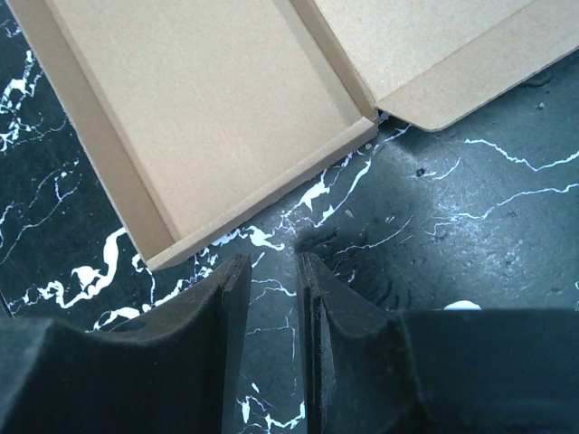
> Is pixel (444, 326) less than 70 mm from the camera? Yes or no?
Yes.
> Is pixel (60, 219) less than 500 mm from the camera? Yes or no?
Yes.
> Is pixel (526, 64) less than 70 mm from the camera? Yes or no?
No.
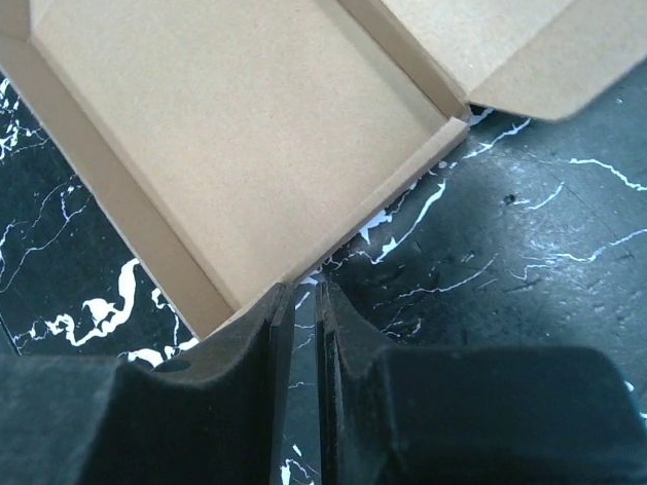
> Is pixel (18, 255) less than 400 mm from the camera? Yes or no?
Yes.
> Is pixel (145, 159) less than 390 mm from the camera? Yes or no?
Yes.
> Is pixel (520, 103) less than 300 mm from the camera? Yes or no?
Yes.
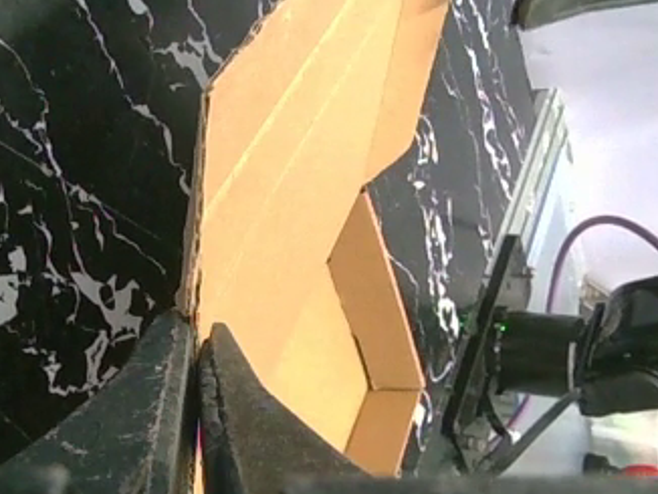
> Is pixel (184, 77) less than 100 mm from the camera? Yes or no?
No.
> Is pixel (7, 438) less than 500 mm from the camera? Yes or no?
Yes.
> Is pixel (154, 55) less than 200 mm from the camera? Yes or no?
No.
